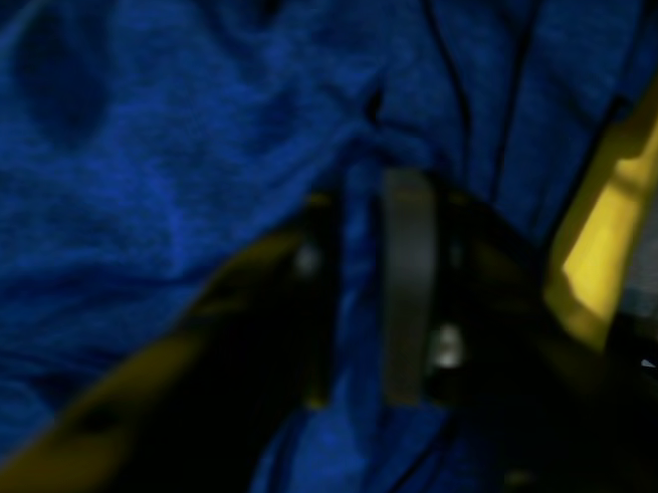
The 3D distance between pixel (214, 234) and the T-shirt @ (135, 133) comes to 35 mm.
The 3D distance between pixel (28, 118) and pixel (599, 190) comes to 158 mm.
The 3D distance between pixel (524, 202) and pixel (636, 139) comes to 47 mm.
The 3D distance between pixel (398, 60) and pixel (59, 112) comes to 89 mm.
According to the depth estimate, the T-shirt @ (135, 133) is 149 mm from the camera.
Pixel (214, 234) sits 142 mm from the camera.
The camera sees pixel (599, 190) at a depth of 156 mm.
